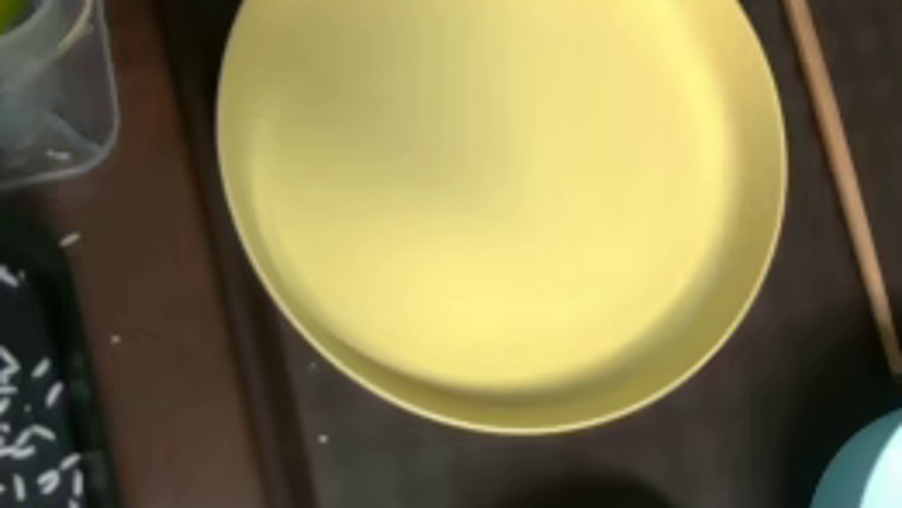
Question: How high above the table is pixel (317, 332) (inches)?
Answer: 0.6 inches

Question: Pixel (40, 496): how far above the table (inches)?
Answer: 0.0 inches

